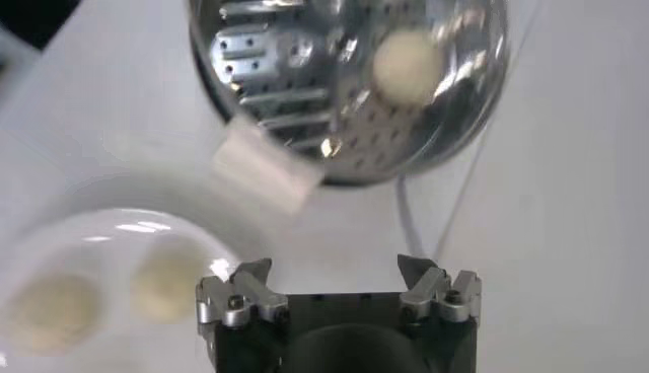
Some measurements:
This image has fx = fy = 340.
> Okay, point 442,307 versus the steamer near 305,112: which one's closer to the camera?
Point 442,307.
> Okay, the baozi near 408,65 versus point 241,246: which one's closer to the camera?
The baozi near 408,65.
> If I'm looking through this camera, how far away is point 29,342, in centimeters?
36.7 cm.
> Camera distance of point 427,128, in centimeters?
36.4 cm.
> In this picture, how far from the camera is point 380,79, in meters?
0.337 m.
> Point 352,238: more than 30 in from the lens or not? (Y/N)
N.
